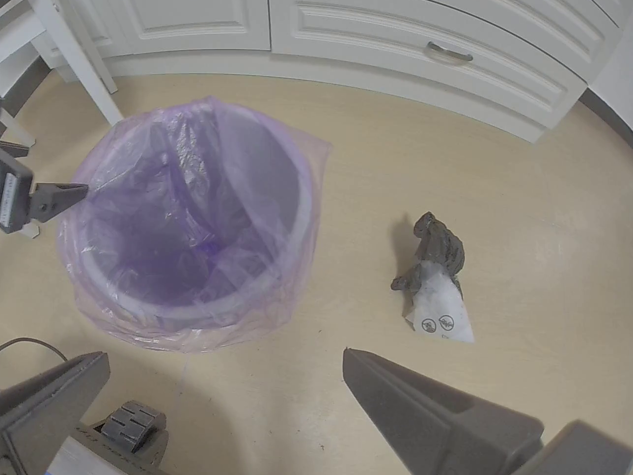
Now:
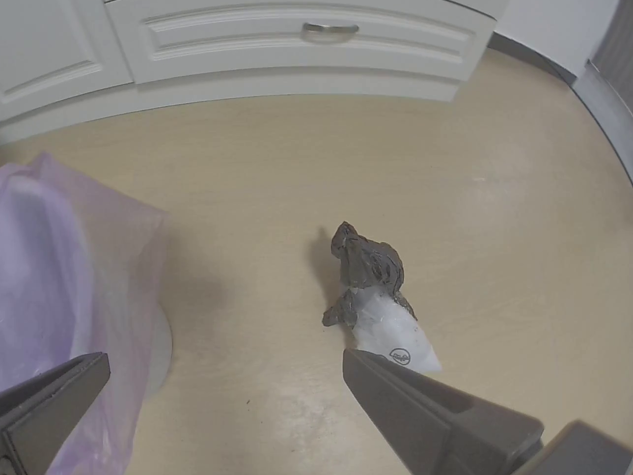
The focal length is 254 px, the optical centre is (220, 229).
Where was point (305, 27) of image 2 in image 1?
[429, 45]
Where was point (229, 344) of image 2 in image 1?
[316, 281]
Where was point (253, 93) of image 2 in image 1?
[369, 87]
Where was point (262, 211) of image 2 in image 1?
[362, 188]
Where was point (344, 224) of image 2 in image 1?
[428, 214]
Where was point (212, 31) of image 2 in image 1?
[352, 27]
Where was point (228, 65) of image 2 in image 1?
[357, 58]
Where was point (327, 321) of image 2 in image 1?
[394, 286]
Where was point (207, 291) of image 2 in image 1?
hidden
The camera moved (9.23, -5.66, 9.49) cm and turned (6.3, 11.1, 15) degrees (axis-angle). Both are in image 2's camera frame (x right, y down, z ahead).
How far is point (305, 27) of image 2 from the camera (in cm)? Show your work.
In image 1: (429, 45)
Lens distortion: too large to triangulate
Depth ~ 37.9 cm
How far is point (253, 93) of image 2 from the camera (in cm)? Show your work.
In image 1: (369, 87)
Lens distortion: too large to triangulate
Depth ~ 53.3 cm
